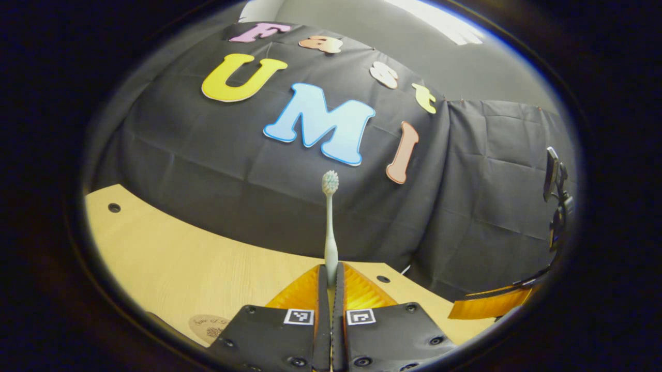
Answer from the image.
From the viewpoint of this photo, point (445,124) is 86cm away.
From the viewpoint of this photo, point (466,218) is 68cm away.
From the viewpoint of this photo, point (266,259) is 44cm away.
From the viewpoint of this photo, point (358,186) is 72cm away.
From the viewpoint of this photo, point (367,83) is 69cm away.
